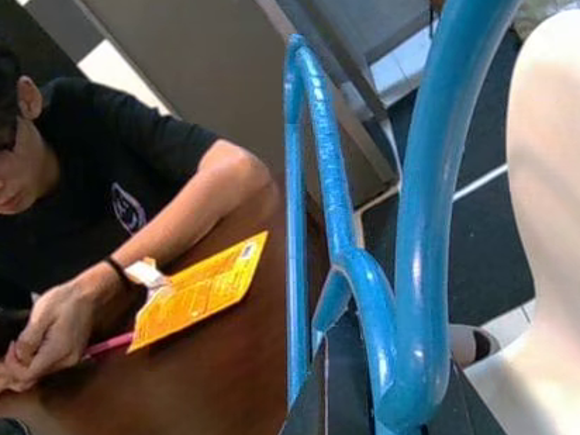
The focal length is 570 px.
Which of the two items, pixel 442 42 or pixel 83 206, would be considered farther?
pixel 83 206

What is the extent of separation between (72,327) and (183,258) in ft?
0.47

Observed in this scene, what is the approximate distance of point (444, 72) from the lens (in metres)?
0.06

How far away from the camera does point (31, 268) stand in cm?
90.8

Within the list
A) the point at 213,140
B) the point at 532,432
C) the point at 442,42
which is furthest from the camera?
the point at 213,140

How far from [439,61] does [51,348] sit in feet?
2.05

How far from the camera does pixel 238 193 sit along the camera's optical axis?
73.1 cm

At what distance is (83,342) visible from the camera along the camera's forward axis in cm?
63.5

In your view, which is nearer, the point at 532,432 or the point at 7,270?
the point at 532,432

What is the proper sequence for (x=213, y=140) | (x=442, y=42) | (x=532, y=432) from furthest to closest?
(x=213, y=140), (x=532, y=432), (x=442, y=42)

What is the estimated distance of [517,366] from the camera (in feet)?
2.11

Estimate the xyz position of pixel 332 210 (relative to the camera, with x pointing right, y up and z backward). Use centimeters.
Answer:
(0.8, 0.1, -11.4)

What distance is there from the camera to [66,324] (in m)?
0.62

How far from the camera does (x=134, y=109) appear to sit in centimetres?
82.6

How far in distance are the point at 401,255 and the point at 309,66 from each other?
11.7 cm

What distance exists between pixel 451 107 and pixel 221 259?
53.6 cm

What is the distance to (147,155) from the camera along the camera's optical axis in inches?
32.39

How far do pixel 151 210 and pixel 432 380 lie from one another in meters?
0.84

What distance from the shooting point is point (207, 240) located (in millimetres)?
696

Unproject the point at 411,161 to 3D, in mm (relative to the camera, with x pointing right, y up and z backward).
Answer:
(14, 6, -66)

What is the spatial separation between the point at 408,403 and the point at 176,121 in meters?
0.79

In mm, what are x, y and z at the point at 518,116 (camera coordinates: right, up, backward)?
(170, 76, -429)

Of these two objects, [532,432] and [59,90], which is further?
[59,90]
